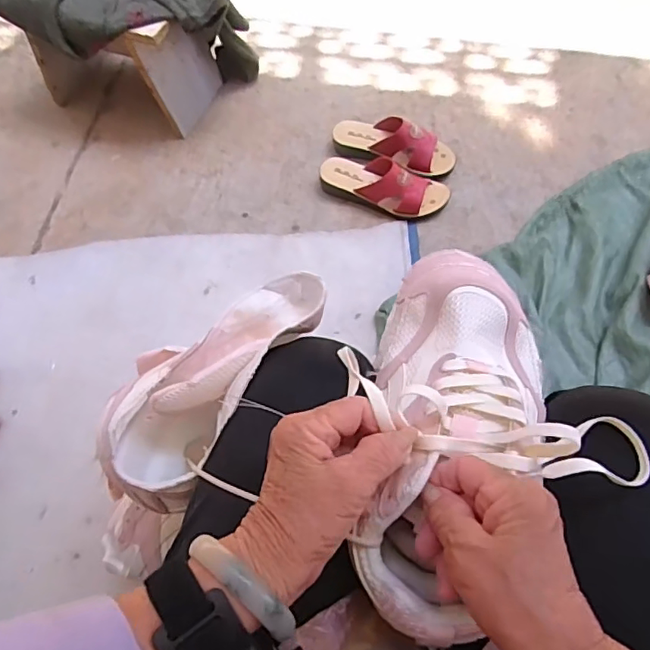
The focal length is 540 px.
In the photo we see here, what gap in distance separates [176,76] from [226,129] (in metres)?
0.133

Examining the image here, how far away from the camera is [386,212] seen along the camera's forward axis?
97.3cm

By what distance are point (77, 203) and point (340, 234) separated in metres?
0.498

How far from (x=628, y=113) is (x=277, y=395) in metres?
1.065

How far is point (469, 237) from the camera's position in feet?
3.110

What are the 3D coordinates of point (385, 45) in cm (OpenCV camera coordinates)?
(13.5, -61.9, 119.5)

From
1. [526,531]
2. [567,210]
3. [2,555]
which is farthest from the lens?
[567,210]

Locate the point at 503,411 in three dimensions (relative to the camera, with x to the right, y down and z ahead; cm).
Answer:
(11.1, 5.4, 33.5)

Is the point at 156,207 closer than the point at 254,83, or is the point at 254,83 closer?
the point at 156,207

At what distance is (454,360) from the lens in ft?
1.154

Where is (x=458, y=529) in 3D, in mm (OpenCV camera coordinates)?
(67, 103, 271)

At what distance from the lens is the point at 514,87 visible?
1.112 m

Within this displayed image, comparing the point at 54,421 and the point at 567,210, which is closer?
the point at 54,421

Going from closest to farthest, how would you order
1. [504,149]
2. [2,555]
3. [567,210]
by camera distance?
[2,555] < [567,210] < [504,149]

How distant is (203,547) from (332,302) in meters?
0.636

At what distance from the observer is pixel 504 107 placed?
108.9cm

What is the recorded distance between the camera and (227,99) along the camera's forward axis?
1.117 metres

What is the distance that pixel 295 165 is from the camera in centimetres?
103.5

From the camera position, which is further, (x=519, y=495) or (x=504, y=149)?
(x=504, y=149)

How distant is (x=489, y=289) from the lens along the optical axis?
1.270 feet

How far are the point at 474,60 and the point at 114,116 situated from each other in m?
0.768

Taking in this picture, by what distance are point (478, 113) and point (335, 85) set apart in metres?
0.297

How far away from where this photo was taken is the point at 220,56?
1114 millimetres
